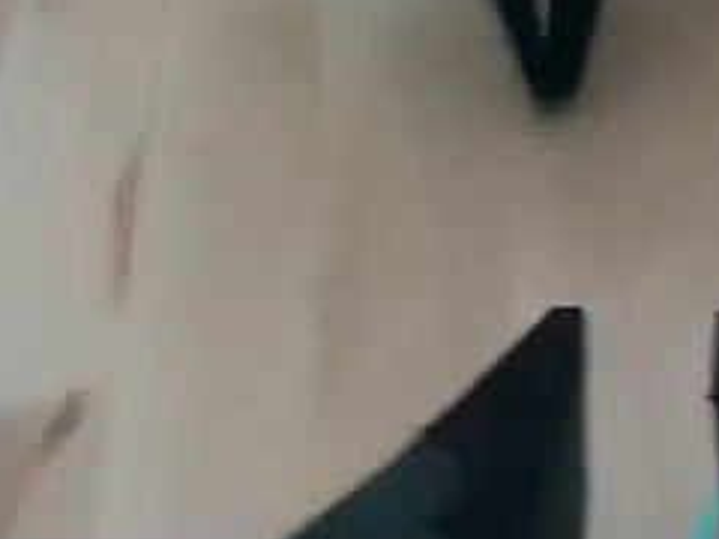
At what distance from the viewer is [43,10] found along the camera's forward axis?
0.291 metres

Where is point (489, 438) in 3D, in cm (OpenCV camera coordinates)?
(1.0, 1.3, 7.4)

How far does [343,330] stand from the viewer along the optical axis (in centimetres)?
22.2

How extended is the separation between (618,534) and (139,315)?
117 mm

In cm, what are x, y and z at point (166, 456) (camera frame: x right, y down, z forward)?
(-3.8, 3.8, 21.8)

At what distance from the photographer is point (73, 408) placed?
0.229m

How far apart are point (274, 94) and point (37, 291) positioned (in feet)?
0.238

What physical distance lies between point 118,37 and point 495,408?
22.7cm

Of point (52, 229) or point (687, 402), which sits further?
point (52, 229)

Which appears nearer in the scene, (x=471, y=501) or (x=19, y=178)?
(x=471, y=501)

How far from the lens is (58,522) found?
217 mm

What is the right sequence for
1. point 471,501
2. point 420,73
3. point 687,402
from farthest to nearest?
point 420,73, point 687,402, point 471,501

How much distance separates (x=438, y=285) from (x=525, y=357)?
0.131m

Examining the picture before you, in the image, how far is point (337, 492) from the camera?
0.673ft

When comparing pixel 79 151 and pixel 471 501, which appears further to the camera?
pixel 79 151

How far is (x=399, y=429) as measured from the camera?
0.681 ft

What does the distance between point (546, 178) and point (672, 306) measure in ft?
0.145

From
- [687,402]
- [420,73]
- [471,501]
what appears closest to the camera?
[471,501]

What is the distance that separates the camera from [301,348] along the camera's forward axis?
0.222 m

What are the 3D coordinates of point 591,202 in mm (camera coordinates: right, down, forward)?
(54, -15, 221)

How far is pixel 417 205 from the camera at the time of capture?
232 mm

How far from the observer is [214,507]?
210 millimetres

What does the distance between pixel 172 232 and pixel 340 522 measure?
7.33 inches
